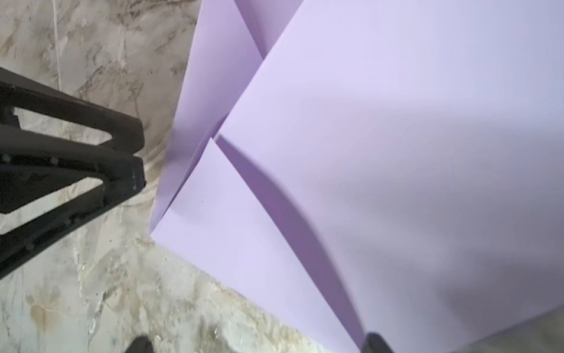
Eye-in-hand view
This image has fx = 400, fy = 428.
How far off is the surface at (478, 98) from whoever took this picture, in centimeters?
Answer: 10.1 centimeters
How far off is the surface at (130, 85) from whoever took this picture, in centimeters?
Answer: 25.0 centimeters
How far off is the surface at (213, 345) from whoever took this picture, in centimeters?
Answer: 18.1 centimeters
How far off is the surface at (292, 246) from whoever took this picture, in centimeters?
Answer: 14.0 centimeters
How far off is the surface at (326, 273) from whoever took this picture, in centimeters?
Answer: 13.9 centimeters
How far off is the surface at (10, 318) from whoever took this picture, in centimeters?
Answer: 32.6 centimeters
